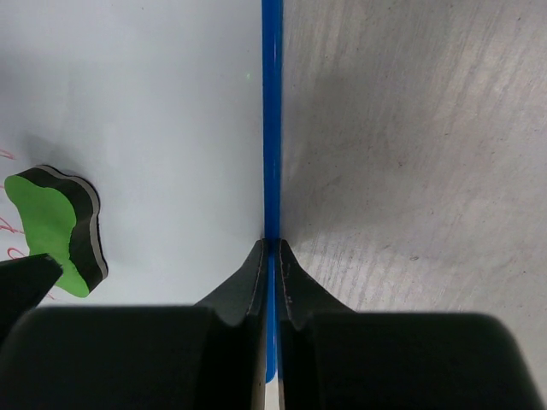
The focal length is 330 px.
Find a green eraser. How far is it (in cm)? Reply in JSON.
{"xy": [57, 205], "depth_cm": 15.8}
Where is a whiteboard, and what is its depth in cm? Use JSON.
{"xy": [133, 96], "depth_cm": 13.9}
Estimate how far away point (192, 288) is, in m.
0.187
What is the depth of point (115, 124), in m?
0.148
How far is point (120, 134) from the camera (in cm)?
15.0
